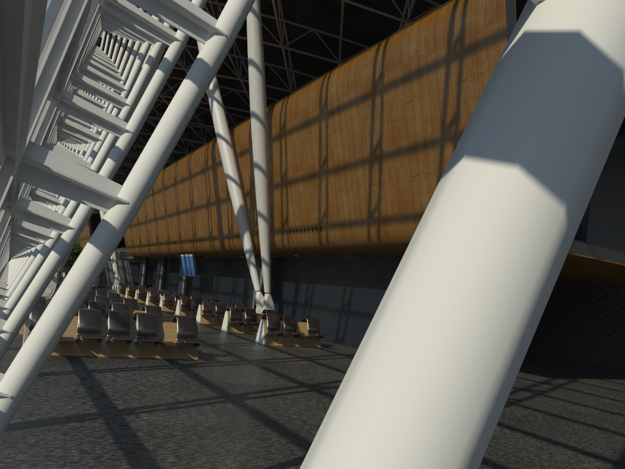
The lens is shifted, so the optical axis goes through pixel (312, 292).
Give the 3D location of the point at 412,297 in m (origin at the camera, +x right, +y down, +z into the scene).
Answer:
(0.08, 0.00, 0.45)

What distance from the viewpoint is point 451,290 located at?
438 millimetres

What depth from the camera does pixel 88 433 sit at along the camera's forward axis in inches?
214

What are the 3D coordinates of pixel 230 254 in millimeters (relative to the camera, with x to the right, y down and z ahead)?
(-3921, -1843, 25699)

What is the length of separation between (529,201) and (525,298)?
83mm

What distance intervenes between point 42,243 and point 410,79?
8696mm

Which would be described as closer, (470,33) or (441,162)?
(470,33)

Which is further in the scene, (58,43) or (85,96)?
(85,96)

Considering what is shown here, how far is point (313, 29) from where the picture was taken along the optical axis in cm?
3251

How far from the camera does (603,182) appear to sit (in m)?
20.6

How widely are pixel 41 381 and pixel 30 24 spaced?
24.6 feet

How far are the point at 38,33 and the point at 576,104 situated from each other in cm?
121

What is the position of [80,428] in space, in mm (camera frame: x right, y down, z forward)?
(-2403, 1400, 5567)

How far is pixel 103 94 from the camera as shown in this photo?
25.7 ft

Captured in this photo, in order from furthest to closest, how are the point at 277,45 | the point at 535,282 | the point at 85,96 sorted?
the point at 277,45, the point at 85,96, the point at 535,282

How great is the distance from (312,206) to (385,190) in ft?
12.8

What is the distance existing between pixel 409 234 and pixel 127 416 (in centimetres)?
901

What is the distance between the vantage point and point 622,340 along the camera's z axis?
21.0 meters

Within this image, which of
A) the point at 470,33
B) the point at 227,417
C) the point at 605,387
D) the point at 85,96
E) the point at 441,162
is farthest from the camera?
the point at 85,96

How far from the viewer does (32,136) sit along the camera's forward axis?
474 cm

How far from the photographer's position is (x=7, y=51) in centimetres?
131

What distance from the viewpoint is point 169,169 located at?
31077 millimetres
